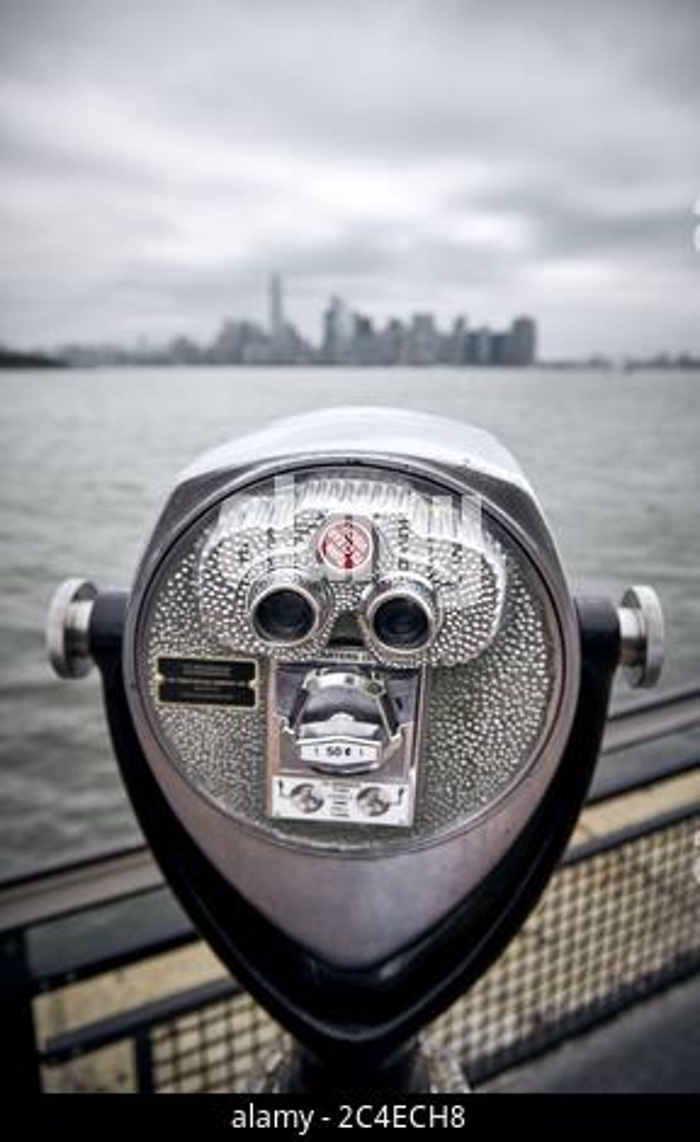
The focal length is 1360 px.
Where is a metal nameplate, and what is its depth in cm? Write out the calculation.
Pixel: (207, 681)
Endpoints: (156, 679), (256, 683)
Span in the image = √((256 − 156)² + (683 − 679)²) = 100 px
Physical span ≈ 8.4 cm
Distance from the camera = focal length × physical span / span in the image = 1360 × 8.4 / 100 = 114.2 cm
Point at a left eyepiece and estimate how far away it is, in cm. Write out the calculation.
Pixel: (285, 611)
Endpoints: (251, 591), (317, 630)
Span in the image = √((317 − 251)² + (630 − 591)²) = 77 px
Physical span ≈ 6.2 cm
Distance from the camera = focal length × physical span / span in the image = 1360 × 6.2 / 77 = 109.5 cm
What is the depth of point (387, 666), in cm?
112.1
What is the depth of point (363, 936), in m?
1.225
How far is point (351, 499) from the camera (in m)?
1.092
